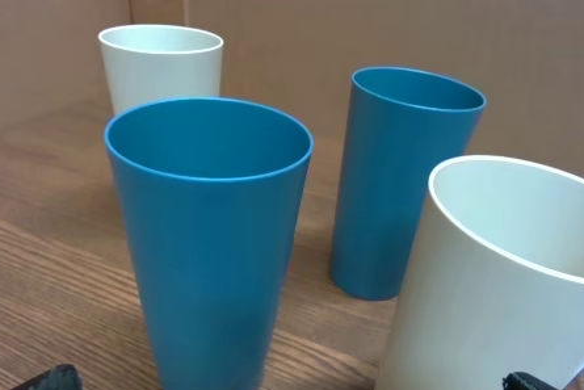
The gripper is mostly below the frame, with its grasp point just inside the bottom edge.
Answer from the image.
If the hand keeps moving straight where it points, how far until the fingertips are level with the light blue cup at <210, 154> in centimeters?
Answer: approx. 16.1cm
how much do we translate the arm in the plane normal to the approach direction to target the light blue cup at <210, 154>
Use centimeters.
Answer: left by 4.7cm, then up by 0.9cm
